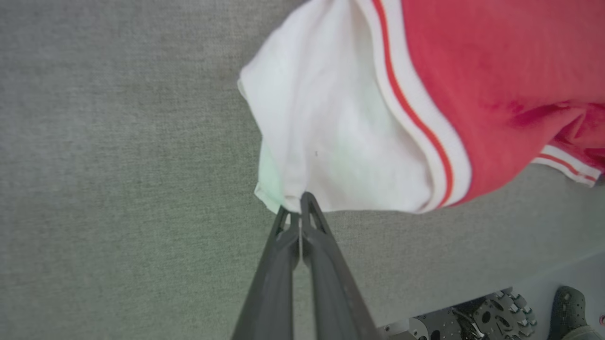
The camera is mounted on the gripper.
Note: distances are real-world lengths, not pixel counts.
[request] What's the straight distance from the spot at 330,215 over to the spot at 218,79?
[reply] about 3.7 inches
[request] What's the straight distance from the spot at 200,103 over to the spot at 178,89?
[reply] about 0.5 inches
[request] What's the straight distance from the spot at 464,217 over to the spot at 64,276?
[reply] about 9.2 inches
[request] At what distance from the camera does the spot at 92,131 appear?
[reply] about 4.1 inches
